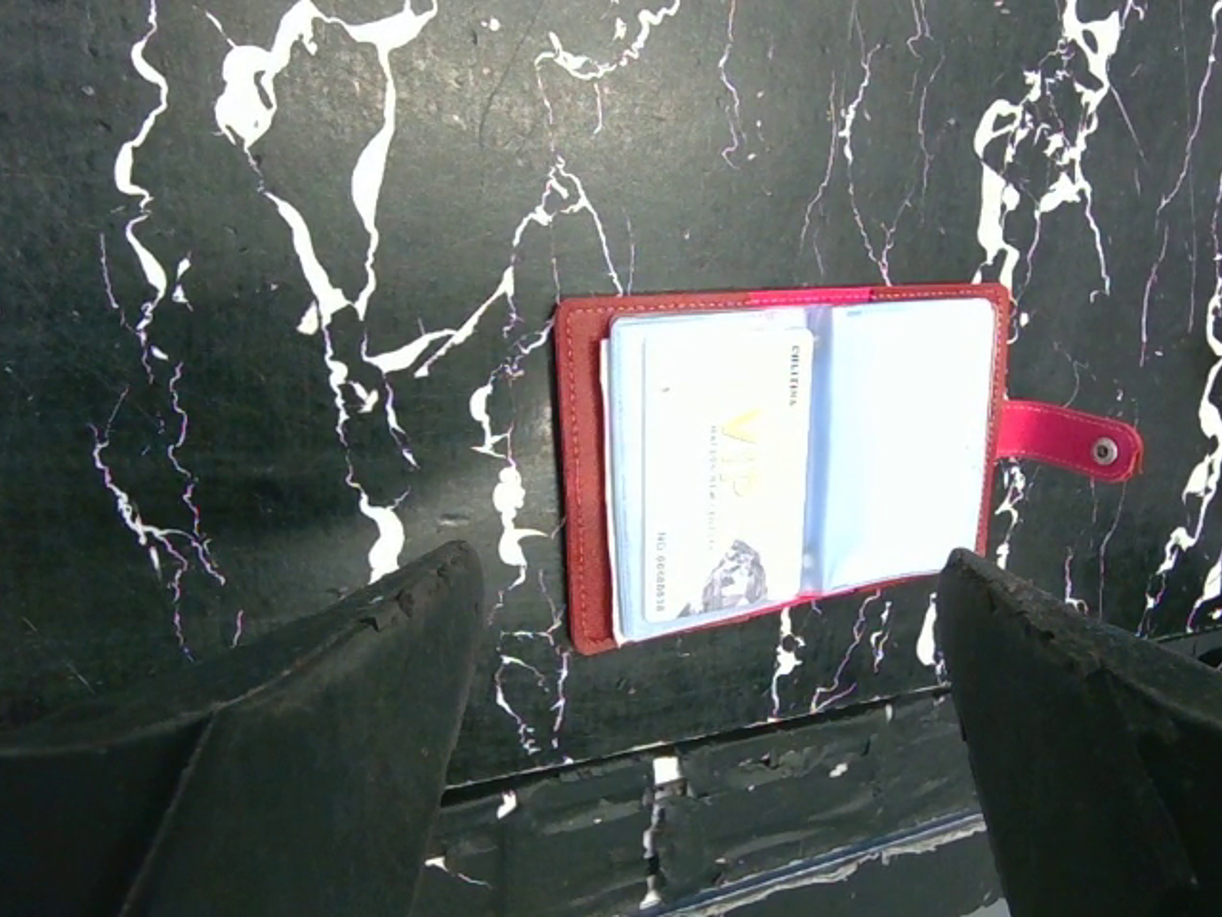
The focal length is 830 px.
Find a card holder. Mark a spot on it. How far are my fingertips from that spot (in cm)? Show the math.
Where the fingertips would meet: pixel (707, 565), depth: about 14.9 cm
Card holder: pixel (917, 425), depth: about 27.1 cm
Forward = object depth - fingertip depth = 27.1 - 14.9 = 12.2 cm
Right of the fingertips: about 6.7 cm
Down from the fingertips: about -3.1 cm
Total distance = sqrt(forward^2 + right^2 + down^2) = sqrt(12.2^2 + 6.7^2 + (-3.1)^2) = 14.3 cm
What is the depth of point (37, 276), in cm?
17.0
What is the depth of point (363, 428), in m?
0.207
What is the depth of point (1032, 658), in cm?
10.6
